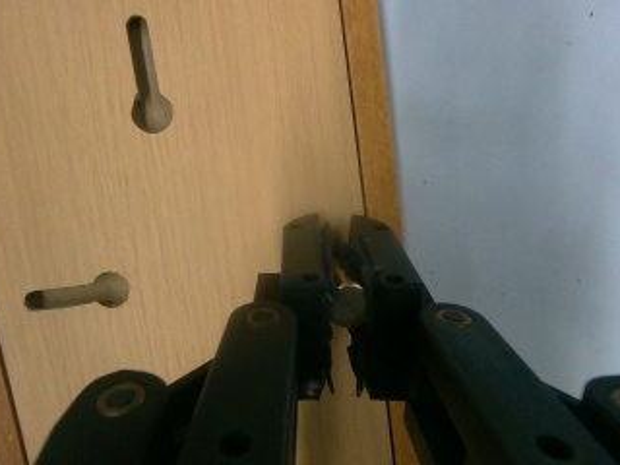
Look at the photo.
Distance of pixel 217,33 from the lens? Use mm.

Roughly 119 millimetres.

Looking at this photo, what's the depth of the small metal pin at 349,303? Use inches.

Roughly 3.3 inches.

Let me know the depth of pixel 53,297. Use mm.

Roughly 125 millimetres.

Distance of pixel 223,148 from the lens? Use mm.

Roughly 124 millimetres.

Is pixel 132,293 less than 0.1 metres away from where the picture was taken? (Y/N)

N.

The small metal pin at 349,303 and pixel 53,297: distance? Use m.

Roughly 0.096 metres.

